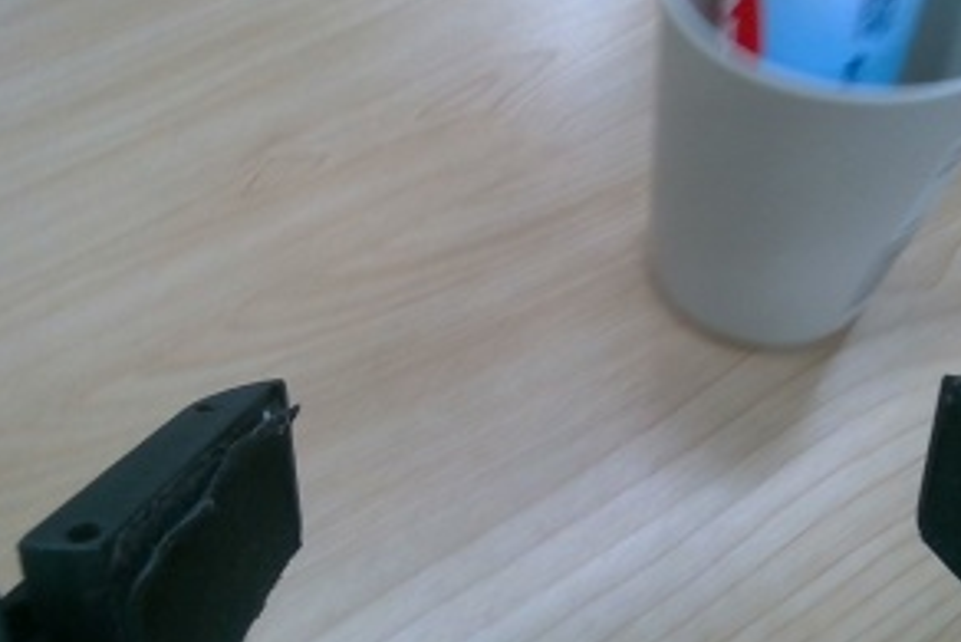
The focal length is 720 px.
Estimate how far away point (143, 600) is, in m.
0.062
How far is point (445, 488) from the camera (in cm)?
19.8
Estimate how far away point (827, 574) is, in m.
0.180
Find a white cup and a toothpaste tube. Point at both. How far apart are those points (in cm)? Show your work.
White cup: pixel (807, 162), depth ≈ 14.6 cm
Toothpaste tube: pixel (821, 24), depth ≈ 15.0 cm
Difference in the image plane ≈ 3.1 cm
Depth difference = 15.0 − 14.6 = 0.4 cm
Distance = √(difference in the image plane² + depth difference²) = √(3.1² + 0.4²) = 3.1 cm
